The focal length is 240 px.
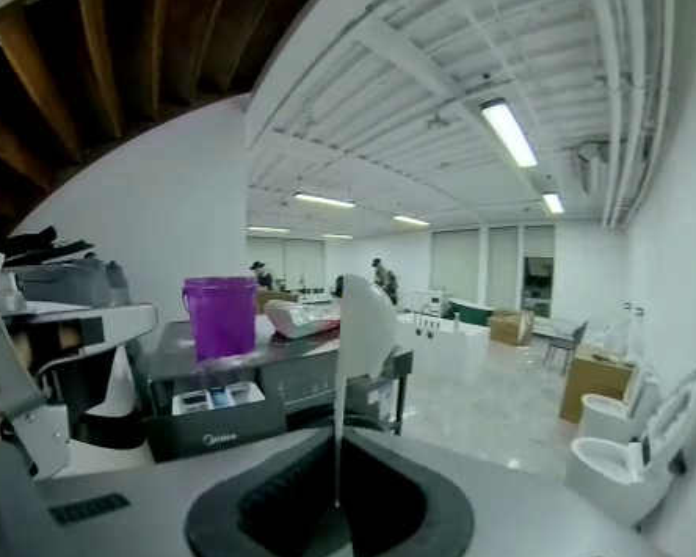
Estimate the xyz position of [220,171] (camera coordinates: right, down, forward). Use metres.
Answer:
(-0.936, -0.820, 1.592)

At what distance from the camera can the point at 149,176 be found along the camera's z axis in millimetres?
1253

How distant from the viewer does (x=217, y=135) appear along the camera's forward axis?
1.53 m

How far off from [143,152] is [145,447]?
172.8 cm

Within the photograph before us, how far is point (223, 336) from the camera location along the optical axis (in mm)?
437

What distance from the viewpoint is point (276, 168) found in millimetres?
3312

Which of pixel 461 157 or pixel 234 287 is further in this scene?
pixel 461 157

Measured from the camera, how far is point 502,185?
334.9 centimetres

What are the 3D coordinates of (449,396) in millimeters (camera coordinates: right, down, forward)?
(1136, 1270, 2294)

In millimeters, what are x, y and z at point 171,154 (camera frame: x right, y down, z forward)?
(-1187, -893, 1329)

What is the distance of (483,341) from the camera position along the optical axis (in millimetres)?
2977

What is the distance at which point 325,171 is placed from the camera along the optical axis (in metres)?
3.48

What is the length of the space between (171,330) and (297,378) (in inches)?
19.25

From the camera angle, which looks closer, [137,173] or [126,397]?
[126,397]

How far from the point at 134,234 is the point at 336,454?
183.0 cm

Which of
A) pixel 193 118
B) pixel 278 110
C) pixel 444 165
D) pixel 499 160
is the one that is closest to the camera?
pixel 193 118

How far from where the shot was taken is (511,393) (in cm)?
224.1

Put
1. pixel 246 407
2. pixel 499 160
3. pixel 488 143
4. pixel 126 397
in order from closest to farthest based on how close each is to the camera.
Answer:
pixel 246 407, pixel 126 397, pixel 488 143, pixel 499 160

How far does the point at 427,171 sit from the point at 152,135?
3.28 metres

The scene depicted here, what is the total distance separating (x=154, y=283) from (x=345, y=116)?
2.25 meters

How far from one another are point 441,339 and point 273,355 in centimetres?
285.3

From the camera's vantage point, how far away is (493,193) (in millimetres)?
3769

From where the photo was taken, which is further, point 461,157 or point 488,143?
point 461,157
